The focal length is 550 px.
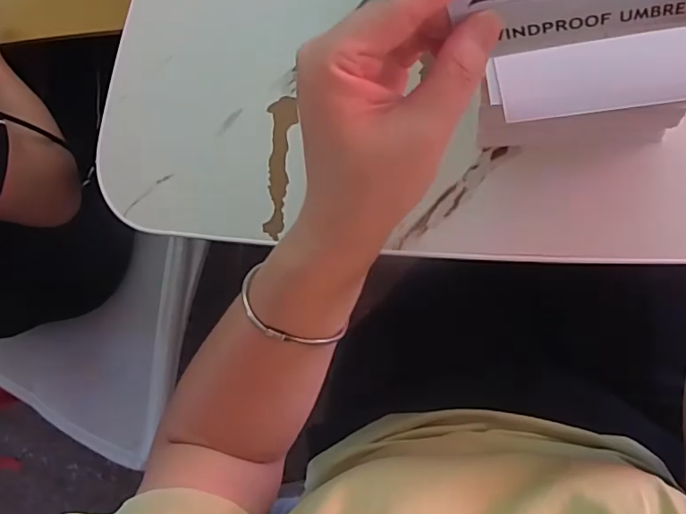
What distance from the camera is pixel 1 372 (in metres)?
0.797

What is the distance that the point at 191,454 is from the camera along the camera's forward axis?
297 millimetres

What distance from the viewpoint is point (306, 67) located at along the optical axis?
19.3cm

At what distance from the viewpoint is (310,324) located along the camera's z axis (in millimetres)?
263

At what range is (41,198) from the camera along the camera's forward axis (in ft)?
1.728

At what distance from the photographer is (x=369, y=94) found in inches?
7.59

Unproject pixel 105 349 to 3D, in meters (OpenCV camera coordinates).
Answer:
(-0.338, 0.141, 0.727)

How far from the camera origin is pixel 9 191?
0.473m

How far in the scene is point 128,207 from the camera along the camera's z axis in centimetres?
37.1

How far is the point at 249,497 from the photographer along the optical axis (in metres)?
0.308

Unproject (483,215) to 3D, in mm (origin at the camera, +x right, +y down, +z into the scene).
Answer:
(83, -24, 318)
